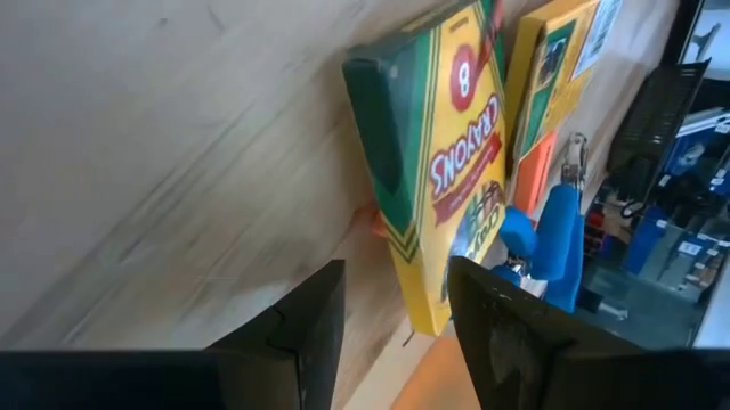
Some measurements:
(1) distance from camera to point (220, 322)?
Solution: 3.6 inches.
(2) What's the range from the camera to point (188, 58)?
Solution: 2.5 inches.
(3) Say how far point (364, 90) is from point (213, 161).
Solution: 1.4 inches.
